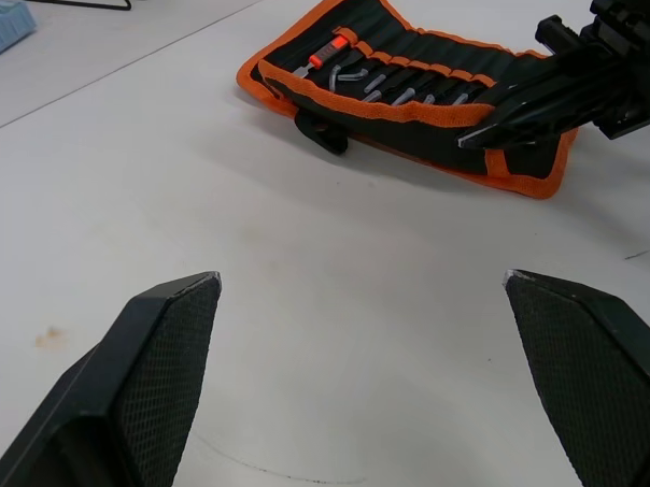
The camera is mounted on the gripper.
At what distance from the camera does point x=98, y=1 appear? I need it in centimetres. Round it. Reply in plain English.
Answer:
The distance from the camera to point x=98, y=1 is 39 cm.
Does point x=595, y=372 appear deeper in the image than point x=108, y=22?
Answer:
nope
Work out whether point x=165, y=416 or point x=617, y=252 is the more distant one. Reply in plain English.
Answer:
Between point x=165, y=416 and point x=617, y=252, the one lying at greater depth is point x=617, y=252.
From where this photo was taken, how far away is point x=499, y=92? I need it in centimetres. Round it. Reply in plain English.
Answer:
By my estimate, point x=499, y=92 is 20 cm from the camera.
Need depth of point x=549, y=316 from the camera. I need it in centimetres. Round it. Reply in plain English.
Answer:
In this image, the depth of point x=549, y=316 is roughly 8 cm.
